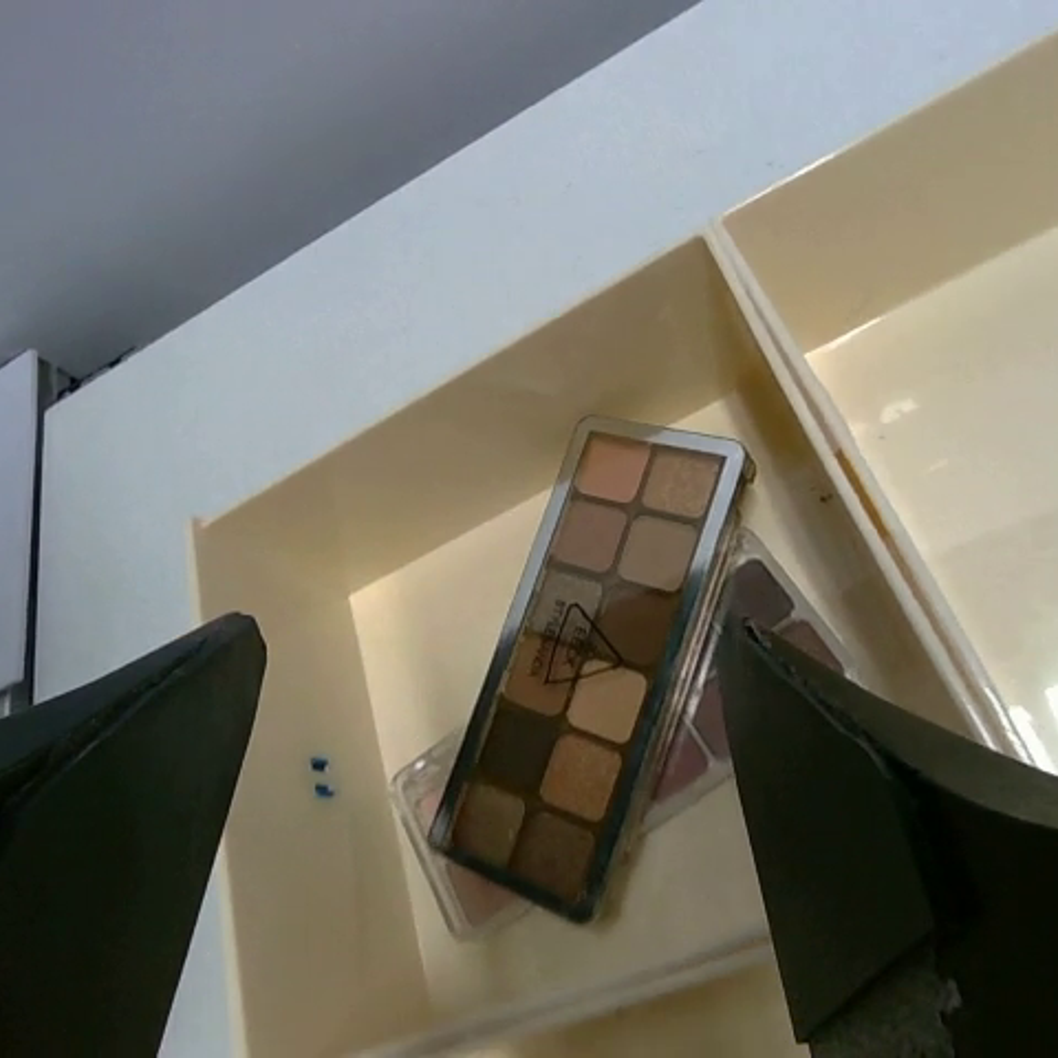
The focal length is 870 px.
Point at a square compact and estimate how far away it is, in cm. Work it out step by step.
Location: (600, 649)
Edge pixels: (512, 889), (677, 433)
Span in pixels = sqrt((677 - 512)^2 + (889 - 433)^2) = 485 px
True span ≈ 12.9 cm
Distance from the camera = focal length * true span / span in pixels = 870 * 12.9 / 485 = 23.1 cm
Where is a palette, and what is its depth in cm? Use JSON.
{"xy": [761, 594], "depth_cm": 23.4}
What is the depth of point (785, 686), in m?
0.116
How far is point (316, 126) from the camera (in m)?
0.390
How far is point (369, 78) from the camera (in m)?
0.377
